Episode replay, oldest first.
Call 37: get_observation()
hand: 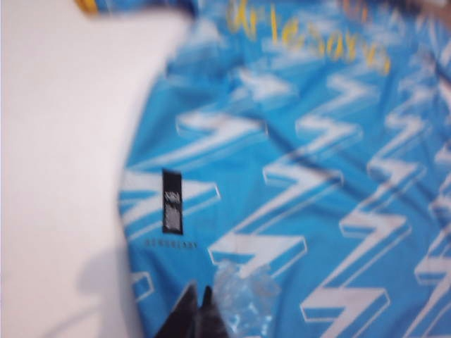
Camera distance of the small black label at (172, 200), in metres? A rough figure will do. The depth is 0.24 m.
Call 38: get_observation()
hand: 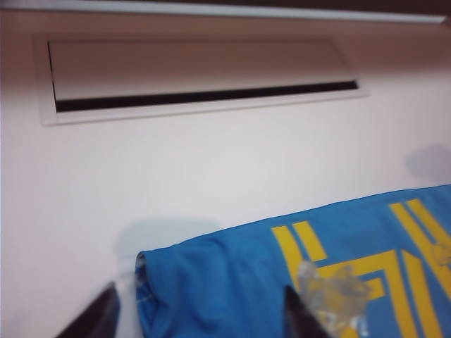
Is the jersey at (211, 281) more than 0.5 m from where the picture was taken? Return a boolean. false
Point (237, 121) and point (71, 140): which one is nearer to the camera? Going with point (71, 140).
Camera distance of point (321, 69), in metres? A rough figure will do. The depth is 0.44 m.
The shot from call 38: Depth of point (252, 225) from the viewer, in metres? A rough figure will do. I'd estimate 0.29 m.
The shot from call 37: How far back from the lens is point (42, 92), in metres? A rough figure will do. 0.25 m from the camera.
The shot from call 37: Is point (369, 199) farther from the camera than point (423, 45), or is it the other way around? It's point (423, 45).
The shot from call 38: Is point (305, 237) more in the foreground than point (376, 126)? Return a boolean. true
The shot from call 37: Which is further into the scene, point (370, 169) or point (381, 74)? I think point (381, 74).
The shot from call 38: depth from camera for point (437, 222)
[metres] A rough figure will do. It's roughly 0.34 m from the lens.
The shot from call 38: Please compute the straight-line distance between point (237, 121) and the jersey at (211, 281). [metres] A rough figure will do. Estimated: 0.18 m.
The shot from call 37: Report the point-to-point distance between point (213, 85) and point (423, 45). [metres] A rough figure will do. approx 0.45 m
